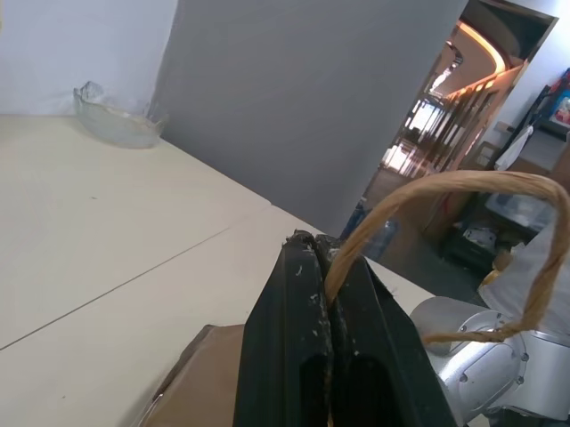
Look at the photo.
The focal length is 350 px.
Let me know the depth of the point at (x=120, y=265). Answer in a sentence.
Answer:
The point at (x=120, y=265) has a depth from the camera of 0.352 m.
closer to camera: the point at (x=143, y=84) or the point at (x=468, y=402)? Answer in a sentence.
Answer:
For the point at (x=143, y=84) versus the point at (x=468, y=402), closer to the camera is the point at (x=468, y=402).
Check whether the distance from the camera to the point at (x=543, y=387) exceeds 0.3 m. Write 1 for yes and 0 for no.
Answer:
0
